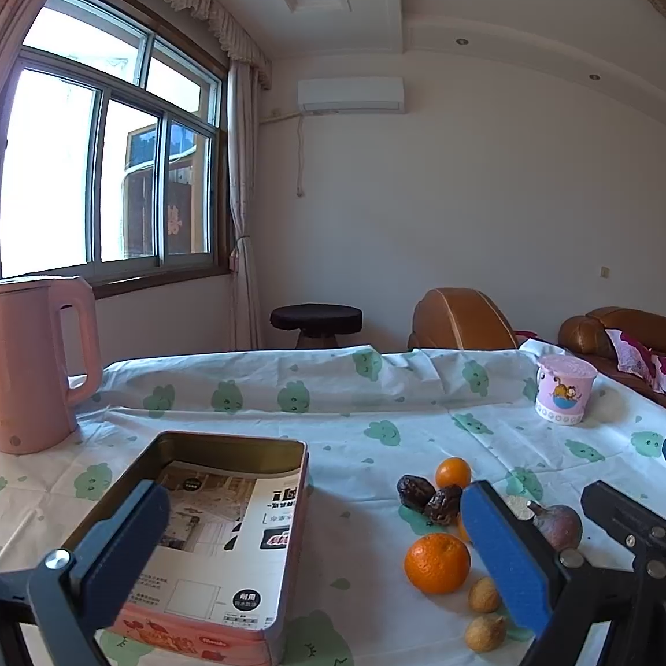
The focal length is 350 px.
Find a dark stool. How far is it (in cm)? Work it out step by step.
Location: (318, 322)
Endpoints: (273, 326), (361, 326)
Size in pixels = 361 - 273 = 88 px
Real size ≈ 55.7 cm
Distance = focal length × real size / size in pixels = 350 × 55.7 / 88 = 221.5 cm
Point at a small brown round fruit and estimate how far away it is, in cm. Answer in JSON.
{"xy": [485, 633], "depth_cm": 15.0}
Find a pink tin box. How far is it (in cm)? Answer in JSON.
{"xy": [209, 596], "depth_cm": 20.2}
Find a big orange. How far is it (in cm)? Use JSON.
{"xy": [437, 562], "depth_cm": 19.8}
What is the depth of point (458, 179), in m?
2.123
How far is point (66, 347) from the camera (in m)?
1.100
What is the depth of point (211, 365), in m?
0.502
